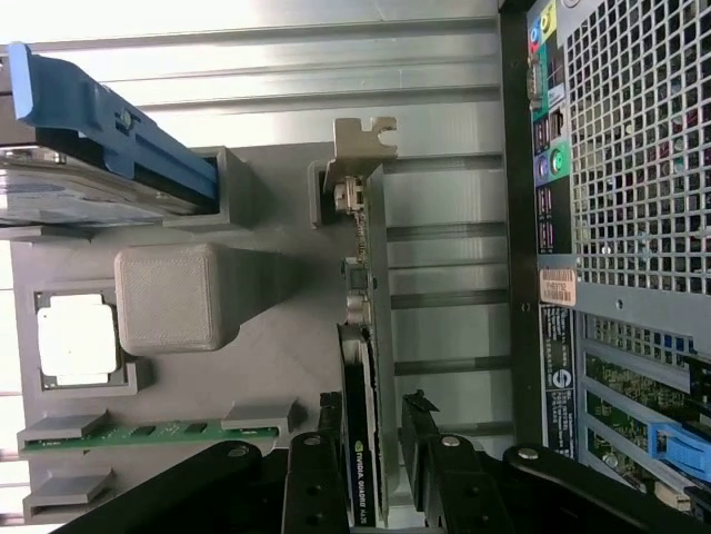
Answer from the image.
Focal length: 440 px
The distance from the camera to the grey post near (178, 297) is 11.1 cm.
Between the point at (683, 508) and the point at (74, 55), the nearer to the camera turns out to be the point at (683, 508).
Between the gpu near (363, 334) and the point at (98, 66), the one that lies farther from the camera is the point at (98, 66).
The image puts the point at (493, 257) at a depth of 25.6 cm.
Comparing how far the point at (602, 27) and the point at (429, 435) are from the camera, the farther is the point at (602, 27).
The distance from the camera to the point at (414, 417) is 13.1 cm.
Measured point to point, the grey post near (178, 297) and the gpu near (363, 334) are 8.5 cm apart.
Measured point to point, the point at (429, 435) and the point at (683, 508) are 9.7 cm apart.
